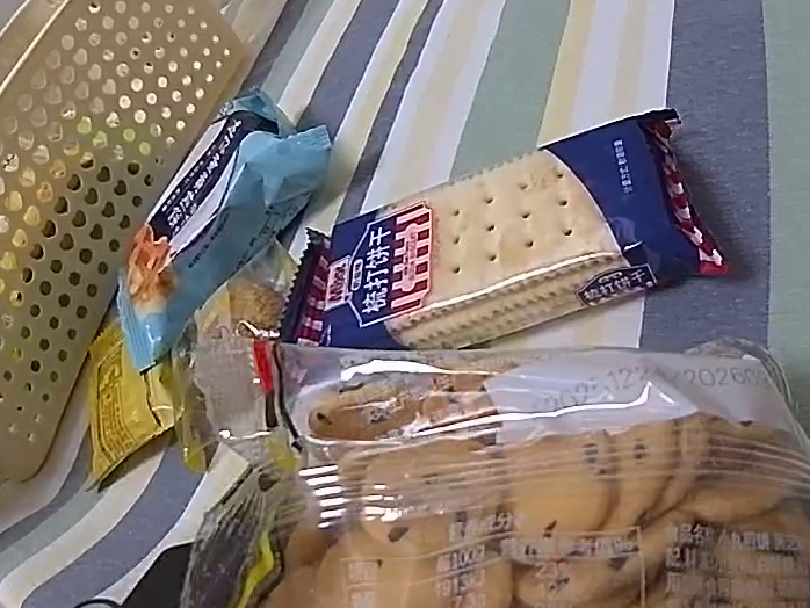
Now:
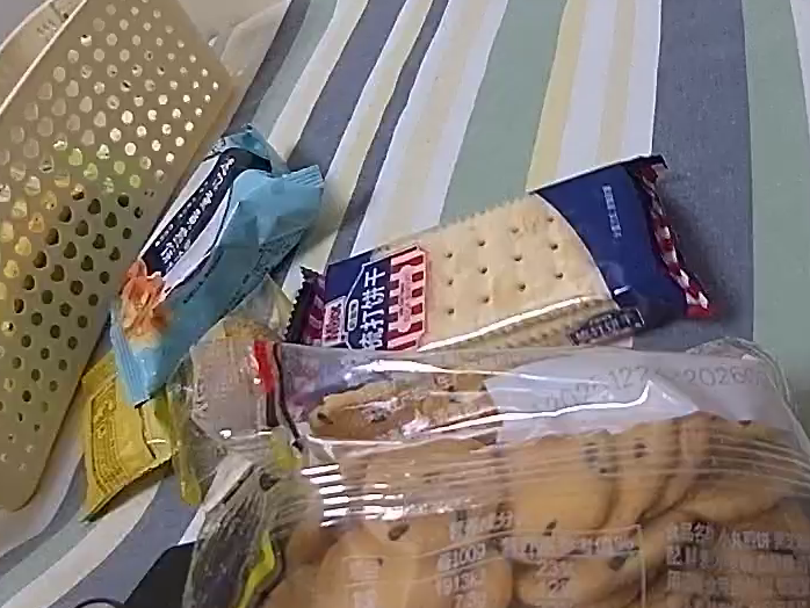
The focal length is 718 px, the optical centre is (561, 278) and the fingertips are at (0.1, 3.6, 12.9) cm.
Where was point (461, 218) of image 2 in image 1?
[470, 175]
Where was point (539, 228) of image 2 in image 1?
[548, 183]
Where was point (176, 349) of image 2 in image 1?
[182, 314]
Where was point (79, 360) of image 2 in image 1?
[88, 329]
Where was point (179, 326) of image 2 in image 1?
[184, 290]
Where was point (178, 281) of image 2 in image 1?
[183, 245]
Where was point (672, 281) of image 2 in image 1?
[685, 237]
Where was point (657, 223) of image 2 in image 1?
[670, 178]
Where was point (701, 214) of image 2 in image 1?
[716, 169]
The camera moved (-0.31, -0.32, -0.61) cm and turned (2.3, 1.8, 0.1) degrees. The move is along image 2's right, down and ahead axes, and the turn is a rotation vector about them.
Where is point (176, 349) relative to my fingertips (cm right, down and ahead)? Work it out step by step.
In image 1: (182, 314)
Lens distortion: too large to triangulate
Depth ≈ 22.7 cm
Right of the camera ≈ -13.6 cm
Down from the camera ≈ 2.5 cm
Offset = (right, down, depth) - fingertips = (-13.6, 2.5, 22.7) - (0.1, 3.6, 12.9) = (-13.7, -1.1, 9.8) cm
Between the fingers? no
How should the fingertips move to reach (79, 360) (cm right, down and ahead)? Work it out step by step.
In image 1: (88, 329)
Lens distortion: too large to triangulate
Depth ≈ 25.9 cm
Right of the camera ≈ -20.9 cm
Down from the camera ≈ 3.5 cm
Offset = (right, down, depth) - fingertips = (-20.9, 3.5, 25.9) - (0.1, 3.6, 12.9) = (-21.0, -0.1, 13.0) cm
Between the fingers? no
